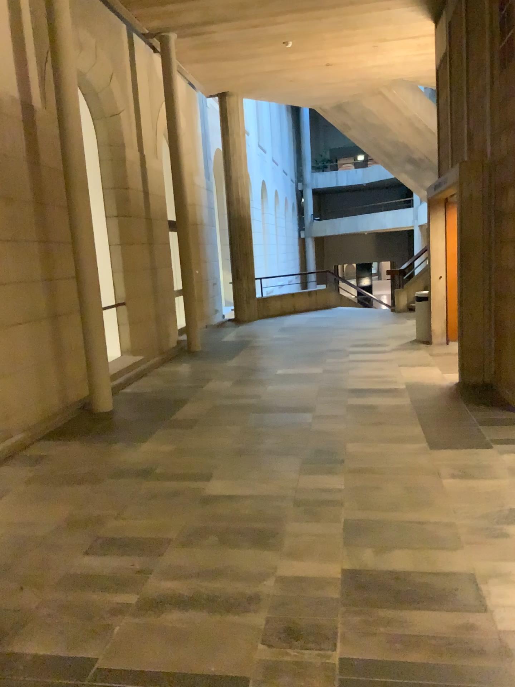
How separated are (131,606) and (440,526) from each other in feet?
5.30

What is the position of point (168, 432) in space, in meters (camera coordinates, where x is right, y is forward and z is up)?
(-0.76, 4.96, -0.83)

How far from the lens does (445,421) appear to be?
184 inches

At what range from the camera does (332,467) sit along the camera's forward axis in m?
3.93

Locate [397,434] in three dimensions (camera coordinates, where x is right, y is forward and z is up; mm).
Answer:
(1100, 4477, -773)

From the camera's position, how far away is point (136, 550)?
300 centimetres

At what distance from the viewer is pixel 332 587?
255cm

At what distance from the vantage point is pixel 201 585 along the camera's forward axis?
264 centimetres

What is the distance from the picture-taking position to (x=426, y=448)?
4148 mm

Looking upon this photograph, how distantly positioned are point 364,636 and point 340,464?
70.0 inches

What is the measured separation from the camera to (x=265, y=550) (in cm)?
291

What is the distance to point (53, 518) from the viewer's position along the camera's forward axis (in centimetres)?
346

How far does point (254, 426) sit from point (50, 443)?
1757mm

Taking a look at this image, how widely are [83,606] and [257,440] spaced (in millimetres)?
2233

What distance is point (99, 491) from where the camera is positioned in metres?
3.81

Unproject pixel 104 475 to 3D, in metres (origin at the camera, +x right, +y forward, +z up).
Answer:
(-1.09, 4.09, -0.99)

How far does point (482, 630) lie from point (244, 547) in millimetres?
1195

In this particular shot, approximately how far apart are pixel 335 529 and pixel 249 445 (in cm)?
151
